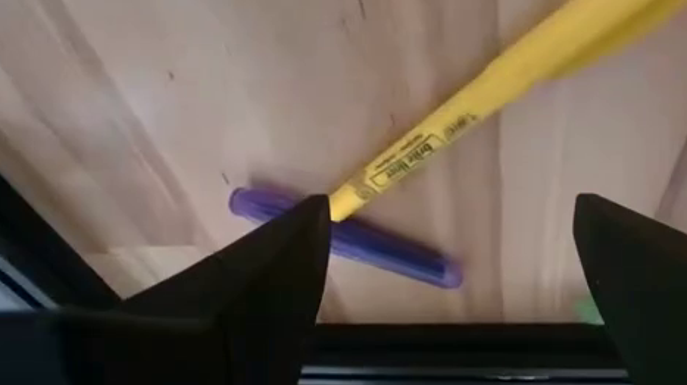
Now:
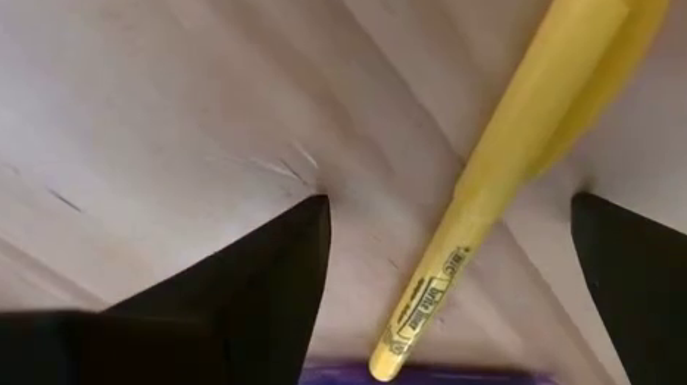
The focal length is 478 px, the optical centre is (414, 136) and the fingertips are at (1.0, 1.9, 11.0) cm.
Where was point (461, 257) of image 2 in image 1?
[465, 123]
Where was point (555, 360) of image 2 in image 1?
[470, 250]
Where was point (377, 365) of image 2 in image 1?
[335, 205]
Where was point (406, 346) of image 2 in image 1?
[374, 192]
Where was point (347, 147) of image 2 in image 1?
[418, 1]
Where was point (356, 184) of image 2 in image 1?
[406, 32]
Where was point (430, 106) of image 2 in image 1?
out of view
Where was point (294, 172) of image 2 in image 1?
[361, 2]
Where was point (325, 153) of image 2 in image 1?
out of view
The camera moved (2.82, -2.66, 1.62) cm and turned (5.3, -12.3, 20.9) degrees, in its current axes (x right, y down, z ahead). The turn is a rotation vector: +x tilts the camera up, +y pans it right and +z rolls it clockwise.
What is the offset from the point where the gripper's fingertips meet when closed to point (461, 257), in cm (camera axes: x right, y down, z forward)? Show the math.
In image 1: (465, 123)
Lens distortion: small
With the camera's turn undone = (465, 123) rotated by (-5.3, 12.3, -20.9) degrees = (570, 130)
Disparity in y = 130 - 257 = -127 px
Pixels from centre = 130 - 136 = -6 px
Depth = (focal length * move down - pixels from centre * move ahead) / disparity = (478 * (-2.66) - (-6) * 1.62) / (-127) = (-1271.48 - (-9.72)) / (-127) = -1261.76 / (-127) = 9.9 cm
Right of the camera = (x - centre x) * depth / focal length = (461 - 414) * 9.9 / 478 = 1.0 cm
Down from the camera = (y - centre y) * depth / focal length = (257 - 136) * 9.9 / 478 = 2.5 cm
From the fingertips = (right, down, depth) - fingertips = (1.0, 2.5, 9.9) - (1.0, 1.9, 11.0) = (0.0, 0.6, -1.1) cm
Would the fingertips close on that exact spot? yes
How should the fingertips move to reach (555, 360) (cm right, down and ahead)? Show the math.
In image 1: (470, 250)
Lens distortion: small
With the camera's turn undone = (470, 250) rotated by (-5.3, 12.3, -20.9) degrees = (629, 256)
Disparity in y = 256 - 360 = -104 px
Pixels from centre = 256 - 136 = 120 px
Depth = (focal length * move down - pixels from centre * move ahead) / disparity = (478 * (-2.66) - 120 * 1.62) / (-104) = (-1271.48 - 194.4) / (-104) = -1465.88 / (-104) = 14.1 cm
Right of the camera = (x - centre x) * depth / focal length = (555 - 414) * 14.1 / 478 = 4.2 cm
Down from the camera = (y - centre y) * depth / focal length = (360 - 136) * 14.1 / 478 = 6.6 cm
From the fingertips = (right, down, depth) - fingertips = (4.2, 6.6, 14.1) - (1.0, 1.9, 11.0) = (3.2, 4.7, 3.1) cm
Would the fingertips close on that exact spot? no
